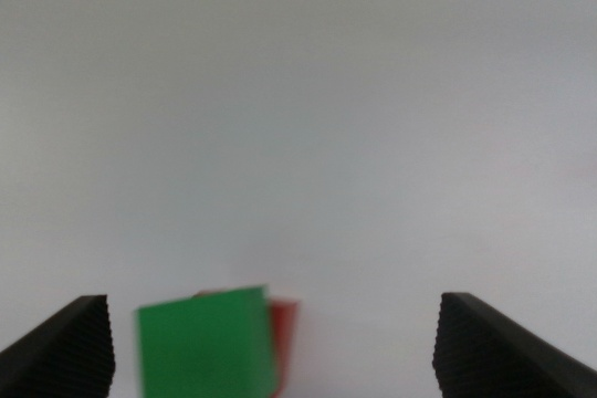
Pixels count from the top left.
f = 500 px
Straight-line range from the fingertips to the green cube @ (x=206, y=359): 9.9 cm.
